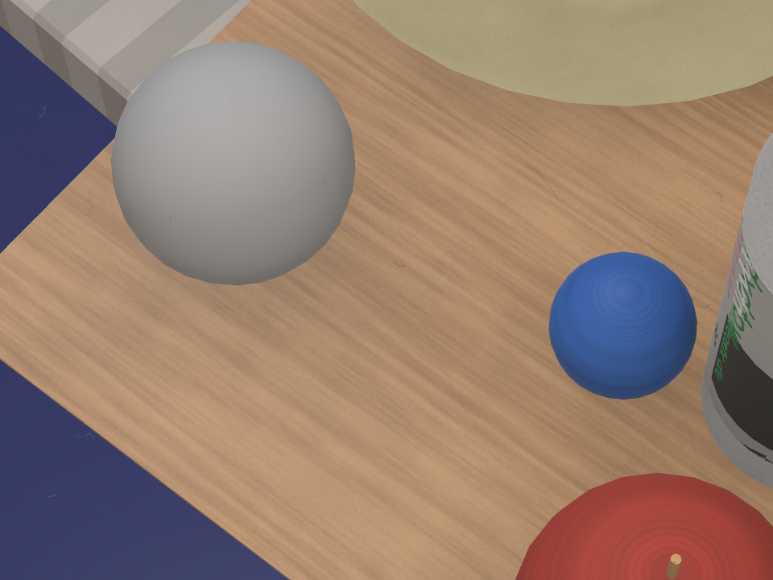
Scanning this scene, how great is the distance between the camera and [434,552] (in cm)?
59.8

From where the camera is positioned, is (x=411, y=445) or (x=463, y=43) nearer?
(x=411, y=445)

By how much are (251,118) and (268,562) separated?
0.387 ft

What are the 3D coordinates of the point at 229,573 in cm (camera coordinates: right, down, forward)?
(-10.1, 18.3, 144.3)

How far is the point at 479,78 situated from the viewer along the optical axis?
64.6 centimetres

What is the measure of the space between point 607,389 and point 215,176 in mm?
118

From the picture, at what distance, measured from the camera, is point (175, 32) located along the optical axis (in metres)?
0.68

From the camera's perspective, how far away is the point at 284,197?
588mm

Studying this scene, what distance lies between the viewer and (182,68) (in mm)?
596

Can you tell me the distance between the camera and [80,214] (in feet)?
2.13

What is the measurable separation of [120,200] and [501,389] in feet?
0.38

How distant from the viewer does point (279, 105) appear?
589 millimetres

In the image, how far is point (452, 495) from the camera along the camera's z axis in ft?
1.99

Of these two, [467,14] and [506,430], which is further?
[467,14]

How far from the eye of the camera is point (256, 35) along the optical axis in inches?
26.60

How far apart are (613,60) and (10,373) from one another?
924mm

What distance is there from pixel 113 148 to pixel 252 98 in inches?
1.76

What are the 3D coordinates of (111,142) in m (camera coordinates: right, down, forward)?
(-0.081, -0.043, 0.659)

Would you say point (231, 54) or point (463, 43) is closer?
point (231, 54)

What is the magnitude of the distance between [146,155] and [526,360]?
0.396 ft

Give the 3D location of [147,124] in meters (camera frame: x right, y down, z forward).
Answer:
(-0.063, -0.044, 0.592)
